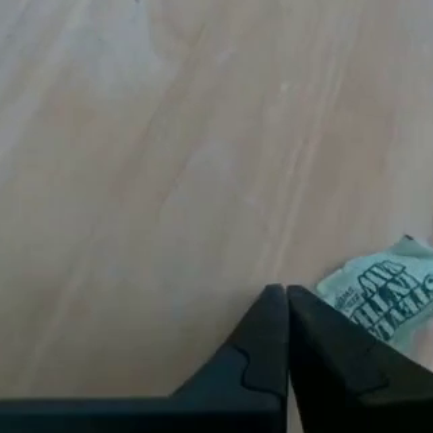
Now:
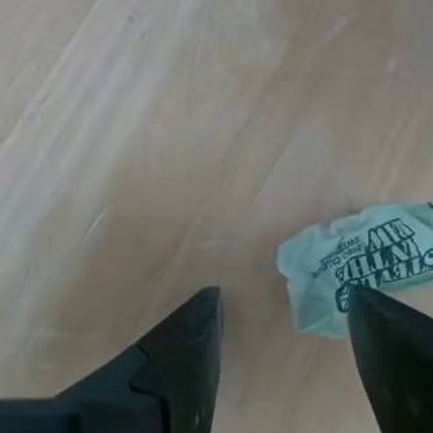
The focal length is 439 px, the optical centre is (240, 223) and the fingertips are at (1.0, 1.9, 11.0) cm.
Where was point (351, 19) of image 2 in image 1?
[238, 46]
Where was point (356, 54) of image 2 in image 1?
[249, 75]
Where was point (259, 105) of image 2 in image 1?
[152, 126]
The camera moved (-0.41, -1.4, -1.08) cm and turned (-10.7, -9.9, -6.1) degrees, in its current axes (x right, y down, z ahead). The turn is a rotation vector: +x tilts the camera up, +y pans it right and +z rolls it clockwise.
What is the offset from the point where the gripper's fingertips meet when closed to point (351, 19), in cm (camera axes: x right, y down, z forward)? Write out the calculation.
In image 1: (238, 46)
Lens distortion: small
Without the rotation = (238, 46) rotated by (10.7, 9.9, 6.1) degrees = (344, -58)
Shift in y = -58 - 19 = -77 px
Pixels from centre = -58 - 223 = -281 px
Depth = (focal length * move down - pixels from centre * move ahead) / shift = (439 * (-1.4) - (-281) * (-1.08)) / (-77) = (-614.6 - 303.48) / (-77) = -918.08 / (-77) = 11.9 cm
Right of the camera = (x - centre x) * depth / focal length = (351 - 240) * 11.9 / 439 = 3.0 cm
Down from the camera = (y - centre y) * depth / focal length = (19 - 223) * 11.9 / 439 = -5.5 cm
Offset = (right, down, depth) - fingertips = (3.0, -5.5, 11.9) - (1.0, 1.9, 11.0) = (2.0, -7.4, 0.9) cm
Between the fingers? no
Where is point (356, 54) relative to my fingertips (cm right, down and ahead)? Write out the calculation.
In image 1: (249, 75)
Lens distortion: small
Without the rotation = (249, 75) rotated by (10.7, 9.9, 6.1) degrees = (353, -22)
Shift in y = -22 - 54 = -76 px
Pixels from centre = -22 - 223 = -245 px
Depth = (focal length * move down - pixels from centre * move ahead) / shift = (439 * (-1.4) - (-245) * (-1.08)) / (-76) = (-614.6 - 264.6) / (-76) = -879.2 / (-76) = 11.6 cm
Right of the camera = (x - centre x) * depth / focal length = (356 - 240) * 11.6 / 439 = 3.1 cm
Down from the camera = (y - centre y) * depth / focal length = (54 - 223) * 11.6 / 439 = -4.5 cm
Offset = (right, down, depth) - fingertips = (3.1, -4.5, 11.6) - (1.0, 1.9, 11.0) = (2.1, -6.4, 0.6) cm
Between the fingers? no
